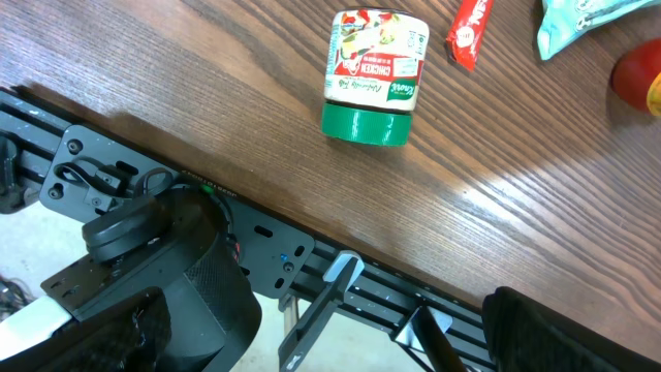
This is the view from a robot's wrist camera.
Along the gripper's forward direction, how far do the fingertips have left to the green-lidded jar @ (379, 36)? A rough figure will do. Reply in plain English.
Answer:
The axial distance from the jaws to the green-lidded jar @ (379, 36) is 16 centimetres.
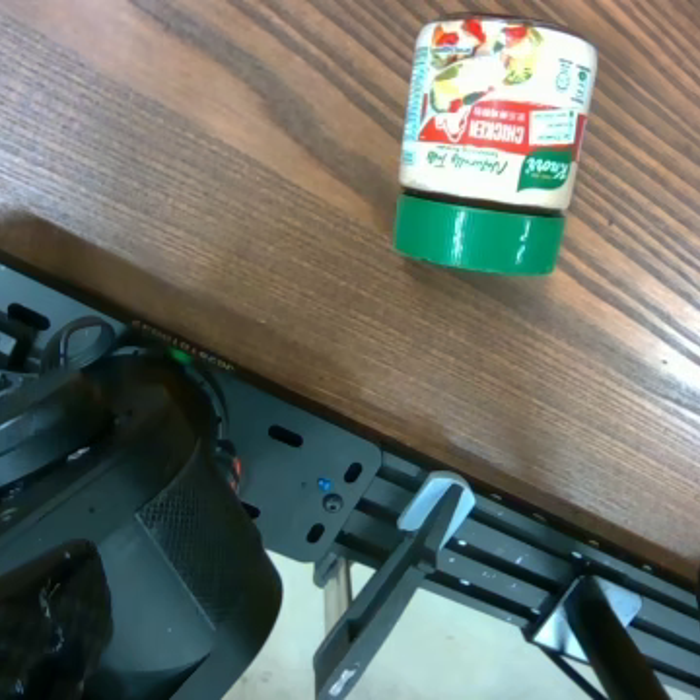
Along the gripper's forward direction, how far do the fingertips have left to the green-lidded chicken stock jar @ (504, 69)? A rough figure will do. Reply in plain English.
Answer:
The axial distance from the jaws to the green-lidded chicken stock jar @ (504, 69) is 16 centimetres.
